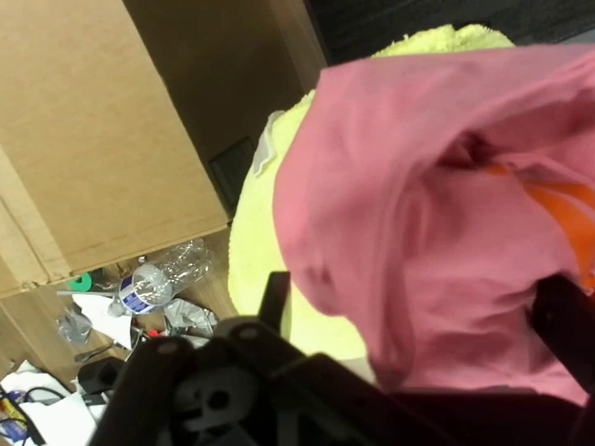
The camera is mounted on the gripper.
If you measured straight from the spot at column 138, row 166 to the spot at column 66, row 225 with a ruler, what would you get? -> 9.0 cm
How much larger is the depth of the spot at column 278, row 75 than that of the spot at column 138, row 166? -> 14.8 cm
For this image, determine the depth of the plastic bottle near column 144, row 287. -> 67.0 cm
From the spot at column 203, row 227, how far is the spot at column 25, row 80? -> 15.4 cm
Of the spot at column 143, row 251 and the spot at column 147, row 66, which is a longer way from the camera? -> the spot at column 143, row 251
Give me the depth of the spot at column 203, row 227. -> 33.0 cm
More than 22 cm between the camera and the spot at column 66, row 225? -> yes
